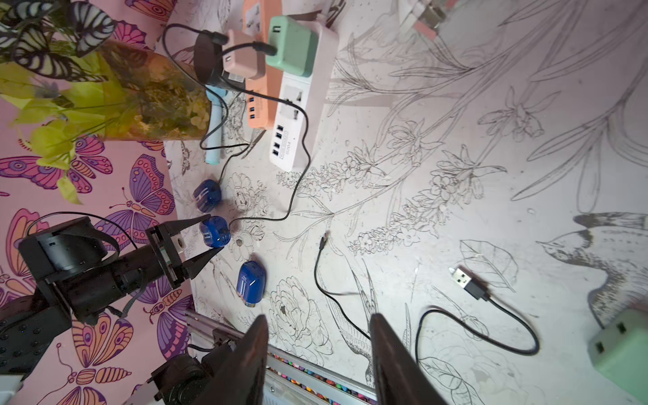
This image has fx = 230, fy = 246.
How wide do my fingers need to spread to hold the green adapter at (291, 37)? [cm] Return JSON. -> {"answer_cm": 4.9}
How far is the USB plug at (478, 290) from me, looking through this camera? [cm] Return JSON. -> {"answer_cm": 19.5}
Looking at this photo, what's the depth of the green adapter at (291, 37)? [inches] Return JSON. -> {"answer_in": 8.4}
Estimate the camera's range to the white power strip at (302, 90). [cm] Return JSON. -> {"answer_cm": 26.3}
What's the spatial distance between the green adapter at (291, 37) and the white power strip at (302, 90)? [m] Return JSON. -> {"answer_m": 0.055}
